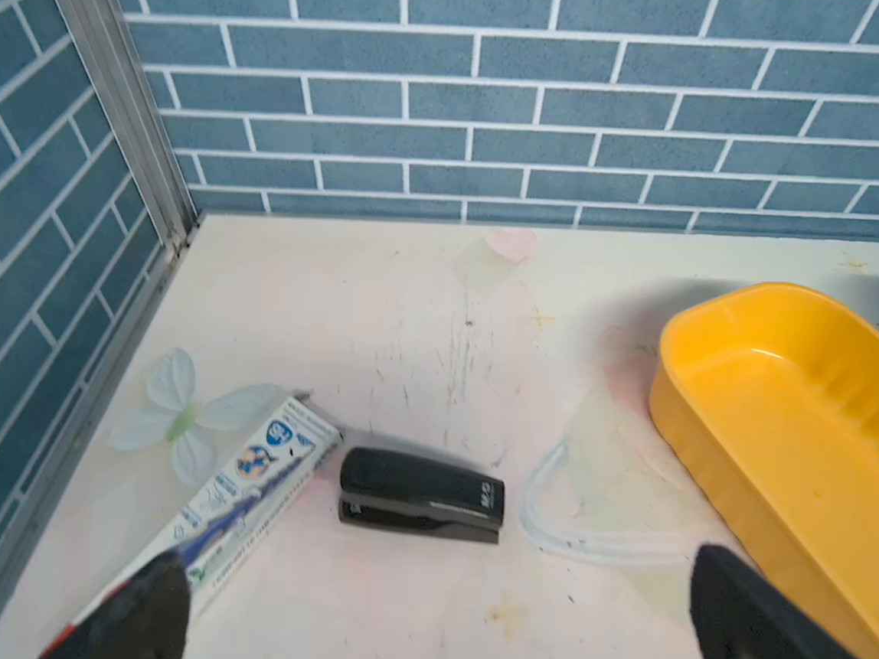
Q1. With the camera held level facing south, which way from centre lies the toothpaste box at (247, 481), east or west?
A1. East.

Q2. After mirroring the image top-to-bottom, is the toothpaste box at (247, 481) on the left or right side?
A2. Left.

